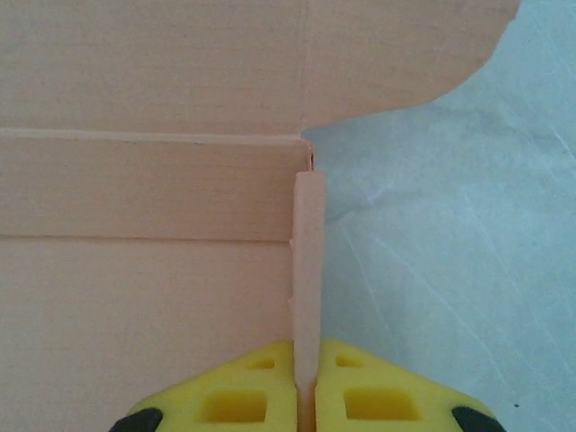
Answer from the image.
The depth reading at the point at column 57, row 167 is one hundred twenty millimetres.
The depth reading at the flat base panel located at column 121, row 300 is one hundred twenty-eight millimetres.
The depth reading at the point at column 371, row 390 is seventy-one millimetres.
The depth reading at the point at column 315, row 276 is seventy-seven millimetres.
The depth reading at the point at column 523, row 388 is one hundred twenty-three millimetres.
